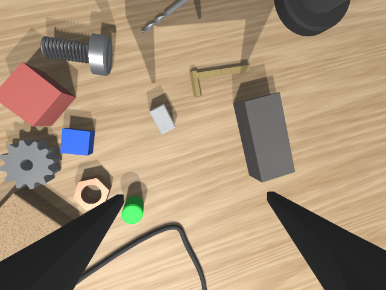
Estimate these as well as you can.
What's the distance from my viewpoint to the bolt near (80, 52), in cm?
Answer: about 21.7 centimetres
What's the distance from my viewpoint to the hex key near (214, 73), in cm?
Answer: about 25.9 centimetres
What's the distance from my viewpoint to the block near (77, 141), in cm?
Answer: about 23.0 centimetres
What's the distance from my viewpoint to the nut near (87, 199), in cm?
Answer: about 24.8 centimetres
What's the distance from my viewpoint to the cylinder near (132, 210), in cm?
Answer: about 23.7 centimetres
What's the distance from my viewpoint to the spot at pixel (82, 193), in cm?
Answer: about 24.4 centimetres
